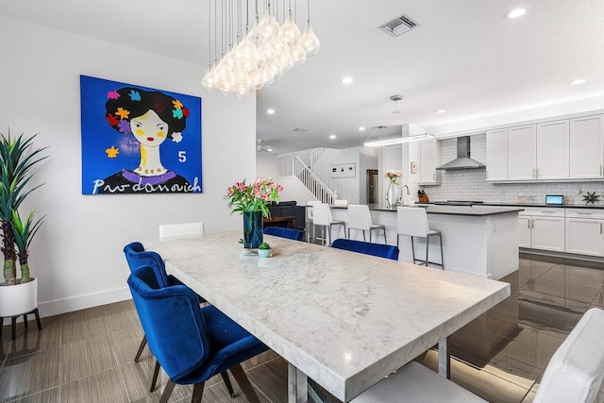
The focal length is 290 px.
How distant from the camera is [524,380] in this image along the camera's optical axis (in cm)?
183

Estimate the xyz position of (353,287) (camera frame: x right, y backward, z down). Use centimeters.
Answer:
(21, -121, 36)

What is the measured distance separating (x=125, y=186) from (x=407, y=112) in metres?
5.09

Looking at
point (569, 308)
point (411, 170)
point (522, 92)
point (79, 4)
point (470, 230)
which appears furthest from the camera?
point (411, 170)

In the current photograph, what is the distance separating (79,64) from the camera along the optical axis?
9.80 ft

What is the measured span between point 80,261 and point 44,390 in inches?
59.8

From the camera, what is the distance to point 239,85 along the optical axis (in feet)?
8.07

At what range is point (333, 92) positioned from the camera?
4645mm

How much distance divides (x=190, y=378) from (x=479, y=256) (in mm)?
3713

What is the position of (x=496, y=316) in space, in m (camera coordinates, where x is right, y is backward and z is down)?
(1.84, -2.76, 1.09)

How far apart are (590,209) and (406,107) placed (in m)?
3.39

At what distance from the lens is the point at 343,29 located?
2.89 m

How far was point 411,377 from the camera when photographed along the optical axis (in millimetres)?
1040

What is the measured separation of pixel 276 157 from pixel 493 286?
1091 centimetres

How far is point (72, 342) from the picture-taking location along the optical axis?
2377 millimetres

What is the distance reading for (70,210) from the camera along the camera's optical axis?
296 cm

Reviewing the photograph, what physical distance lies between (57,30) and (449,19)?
3.78 m

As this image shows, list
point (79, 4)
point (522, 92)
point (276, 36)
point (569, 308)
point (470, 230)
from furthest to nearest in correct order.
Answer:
point (522, 92) > point (470, 230) > point (569, 308) > point (79, 4) > point (276, 36)

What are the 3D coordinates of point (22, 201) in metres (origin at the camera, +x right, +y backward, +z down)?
(-2.58, -2.69, 0.00)

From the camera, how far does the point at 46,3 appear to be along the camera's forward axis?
2.47 meters

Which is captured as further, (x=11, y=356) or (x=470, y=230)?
(x=470, y=230)

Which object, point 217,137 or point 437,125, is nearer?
point 217,137

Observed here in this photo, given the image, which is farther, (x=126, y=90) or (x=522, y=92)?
(x=522, y=92)
